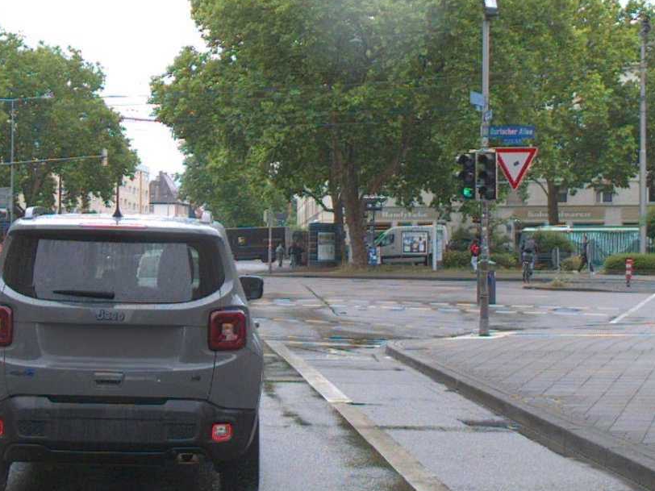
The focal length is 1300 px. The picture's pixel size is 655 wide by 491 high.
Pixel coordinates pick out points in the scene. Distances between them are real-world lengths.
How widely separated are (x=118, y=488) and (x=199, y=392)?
29.8 inches

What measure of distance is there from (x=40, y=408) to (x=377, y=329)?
59.7 ft

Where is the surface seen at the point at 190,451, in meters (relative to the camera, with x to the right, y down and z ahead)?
(-0.73, 1.05, 6.92)

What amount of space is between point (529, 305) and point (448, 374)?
54.7 ft

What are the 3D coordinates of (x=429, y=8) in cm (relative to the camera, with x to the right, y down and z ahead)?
(485, -1080, 6275)

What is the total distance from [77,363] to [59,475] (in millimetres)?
817

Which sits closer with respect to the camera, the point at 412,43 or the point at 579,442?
the point at 579,442

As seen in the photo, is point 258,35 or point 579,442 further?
point 258,35

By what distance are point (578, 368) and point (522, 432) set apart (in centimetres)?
418

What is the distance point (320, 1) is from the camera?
6465 centimetres

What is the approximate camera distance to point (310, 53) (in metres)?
71.3

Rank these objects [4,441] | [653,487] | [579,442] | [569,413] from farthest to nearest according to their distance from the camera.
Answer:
[569,413], [579,442], [653,487], [4,441]

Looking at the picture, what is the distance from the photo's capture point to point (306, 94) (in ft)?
214

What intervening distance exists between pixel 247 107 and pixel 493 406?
5221 centimetres

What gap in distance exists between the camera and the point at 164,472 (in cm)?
702

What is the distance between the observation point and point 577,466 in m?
9.56

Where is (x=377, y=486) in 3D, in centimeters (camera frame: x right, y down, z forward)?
(32, 150, 854)

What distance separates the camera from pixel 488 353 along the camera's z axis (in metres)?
17.6

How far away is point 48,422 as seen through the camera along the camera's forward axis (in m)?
6.90

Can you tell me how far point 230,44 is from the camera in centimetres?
7166

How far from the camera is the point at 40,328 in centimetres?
690

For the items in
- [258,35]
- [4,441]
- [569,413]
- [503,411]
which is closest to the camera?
[4,441]

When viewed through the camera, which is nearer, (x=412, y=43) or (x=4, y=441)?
(x=4, y=441)
